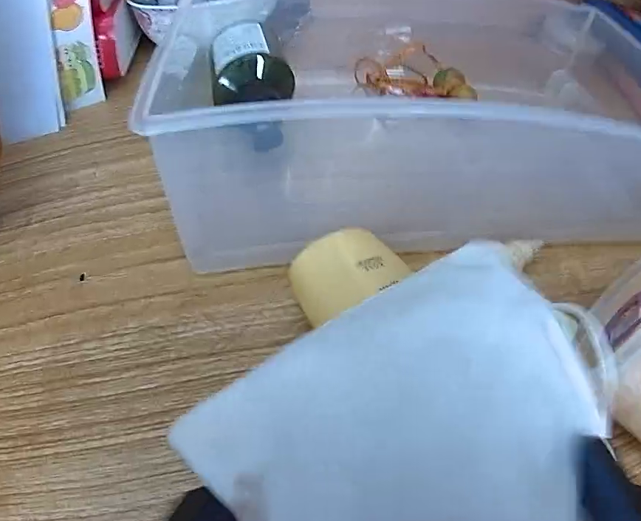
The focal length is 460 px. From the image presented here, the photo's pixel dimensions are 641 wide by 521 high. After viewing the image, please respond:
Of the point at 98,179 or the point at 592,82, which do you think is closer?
the point at 98,179

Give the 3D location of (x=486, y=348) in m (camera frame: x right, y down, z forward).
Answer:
(0.037, 0.020, 0.096)

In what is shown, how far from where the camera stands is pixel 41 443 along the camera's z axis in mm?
128

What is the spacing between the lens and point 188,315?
0.533 feet

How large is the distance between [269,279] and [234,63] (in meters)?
0.108

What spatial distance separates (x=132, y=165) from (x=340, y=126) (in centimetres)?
13.6

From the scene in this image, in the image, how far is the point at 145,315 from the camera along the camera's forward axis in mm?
162

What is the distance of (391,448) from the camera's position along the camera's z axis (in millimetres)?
89

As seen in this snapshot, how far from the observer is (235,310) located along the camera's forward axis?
0.164 meters

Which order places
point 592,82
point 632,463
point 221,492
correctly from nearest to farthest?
point 221,492 → point 632,463 → point 592,82

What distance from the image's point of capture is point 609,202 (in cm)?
16.9

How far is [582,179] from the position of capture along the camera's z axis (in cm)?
15.5

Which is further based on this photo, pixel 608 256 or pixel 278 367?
pixel 608 256

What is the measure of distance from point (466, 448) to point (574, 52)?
0.989 feet

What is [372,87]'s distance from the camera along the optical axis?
25.8 cm

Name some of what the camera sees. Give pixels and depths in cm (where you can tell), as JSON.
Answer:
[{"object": "orange trinket", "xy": [416, 77], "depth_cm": 26.2}, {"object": "green bottle", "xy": [249, 69], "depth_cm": 20.0}, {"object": "clear bin", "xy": [423, 172]}, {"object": "white drawstring pouch", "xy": [416, 475], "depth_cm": 8.7}]

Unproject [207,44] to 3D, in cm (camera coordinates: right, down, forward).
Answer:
(-7.1, -12.5, 23.8)

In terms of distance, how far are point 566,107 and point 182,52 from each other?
0.254 m
